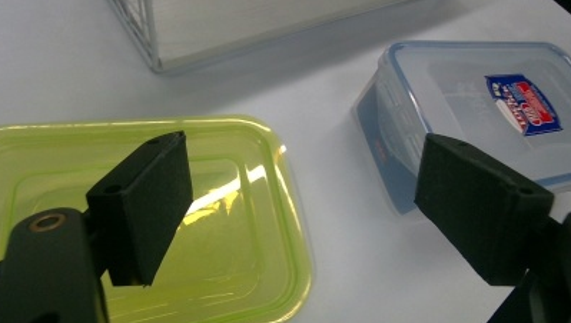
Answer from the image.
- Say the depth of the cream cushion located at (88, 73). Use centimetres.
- Not in this picture
- What's the straight distance from the blue-and-red label located at (523, 105) over to the point at (404, 163)? Use centimetres.
- 10.0 cm
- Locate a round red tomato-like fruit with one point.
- Not found
